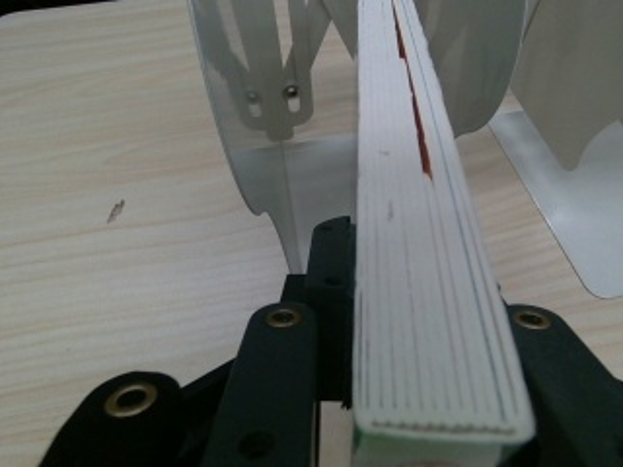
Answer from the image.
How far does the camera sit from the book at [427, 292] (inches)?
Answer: The camera is 3 inches from the book at [427, 292].
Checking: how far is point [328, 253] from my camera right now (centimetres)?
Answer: Point [328, 253] sits about 10 centimetres away.
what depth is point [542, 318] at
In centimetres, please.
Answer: It's 8 centimetres away.
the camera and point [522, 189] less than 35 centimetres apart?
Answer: yes
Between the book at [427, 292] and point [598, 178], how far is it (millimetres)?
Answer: It comes to 234 millimetres.
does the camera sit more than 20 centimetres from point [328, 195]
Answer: yes
